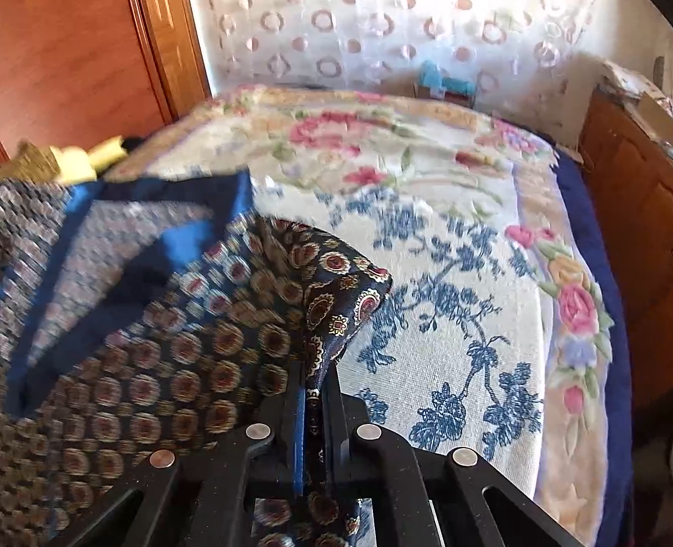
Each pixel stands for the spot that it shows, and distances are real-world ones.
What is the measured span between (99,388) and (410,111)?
1.112 meters

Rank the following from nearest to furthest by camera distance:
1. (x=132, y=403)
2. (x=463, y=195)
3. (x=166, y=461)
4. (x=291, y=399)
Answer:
1. (x=166, y=461)
2. (x=291, y=399)
3. (x=132, y=403)
4. (x=463, y=195)

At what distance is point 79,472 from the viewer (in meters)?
0.099

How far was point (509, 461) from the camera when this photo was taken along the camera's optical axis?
0.386 ft

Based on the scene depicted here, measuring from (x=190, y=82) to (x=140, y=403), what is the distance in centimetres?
210.7

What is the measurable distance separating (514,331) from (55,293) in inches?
13.34

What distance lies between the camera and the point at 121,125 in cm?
81.4

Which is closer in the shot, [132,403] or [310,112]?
[132,403]

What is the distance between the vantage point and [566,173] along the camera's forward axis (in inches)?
32.19

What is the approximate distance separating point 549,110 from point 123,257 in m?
1.904

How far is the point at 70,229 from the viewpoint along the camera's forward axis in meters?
0.226

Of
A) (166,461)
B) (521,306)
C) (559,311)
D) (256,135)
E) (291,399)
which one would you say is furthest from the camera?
(256,135)

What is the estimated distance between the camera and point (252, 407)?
125 mm

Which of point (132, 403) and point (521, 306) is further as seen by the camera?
point (521, 306)

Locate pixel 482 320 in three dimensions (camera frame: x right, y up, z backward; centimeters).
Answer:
(8.3, -2.5, -16.6)

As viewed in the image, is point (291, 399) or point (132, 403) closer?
point (291, 399)

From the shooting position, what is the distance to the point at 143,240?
214 millimetres

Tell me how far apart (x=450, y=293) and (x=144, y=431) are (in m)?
0.183

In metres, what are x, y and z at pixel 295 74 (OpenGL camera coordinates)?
(-0.213, 1.188, -1.605)

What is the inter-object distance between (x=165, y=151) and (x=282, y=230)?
2.647 ft

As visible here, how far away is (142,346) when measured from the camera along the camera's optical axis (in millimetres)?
150

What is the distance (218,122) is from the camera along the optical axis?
0.919 m

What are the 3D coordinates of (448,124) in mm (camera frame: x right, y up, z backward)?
(377, 498, -925)
